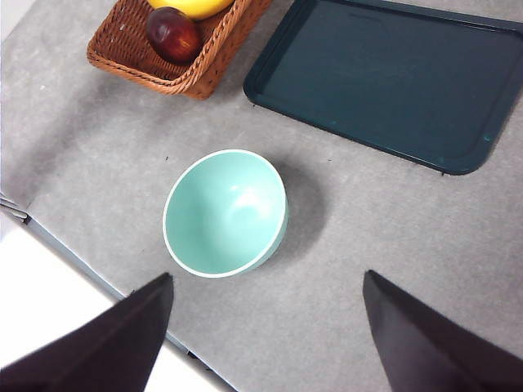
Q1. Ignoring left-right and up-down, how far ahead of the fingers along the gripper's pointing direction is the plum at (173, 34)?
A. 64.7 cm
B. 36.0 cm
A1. B. 36.0 cm

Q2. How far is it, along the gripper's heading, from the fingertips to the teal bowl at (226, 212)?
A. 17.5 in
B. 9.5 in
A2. B. 9.5 in

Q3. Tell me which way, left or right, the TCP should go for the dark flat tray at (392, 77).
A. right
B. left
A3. A. right

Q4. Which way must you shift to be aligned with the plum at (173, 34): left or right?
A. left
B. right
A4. A. left

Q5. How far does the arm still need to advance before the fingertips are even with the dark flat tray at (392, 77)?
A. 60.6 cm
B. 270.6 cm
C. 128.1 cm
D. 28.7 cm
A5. D. 28.7 cm

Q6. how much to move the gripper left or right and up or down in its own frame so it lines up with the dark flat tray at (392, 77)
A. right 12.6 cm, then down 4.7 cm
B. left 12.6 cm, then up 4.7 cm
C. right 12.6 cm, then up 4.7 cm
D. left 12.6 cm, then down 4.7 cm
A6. C. right 12.6 cm, then up 4.7 cm

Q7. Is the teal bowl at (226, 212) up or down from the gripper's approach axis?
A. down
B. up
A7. A. down

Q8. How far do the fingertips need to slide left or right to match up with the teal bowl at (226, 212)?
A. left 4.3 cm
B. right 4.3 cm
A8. A. left 4.3 cm

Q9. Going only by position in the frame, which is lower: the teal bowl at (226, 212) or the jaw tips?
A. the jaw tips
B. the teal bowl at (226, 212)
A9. A. the jaw tips

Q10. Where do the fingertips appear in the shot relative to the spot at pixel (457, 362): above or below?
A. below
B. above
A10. B. above

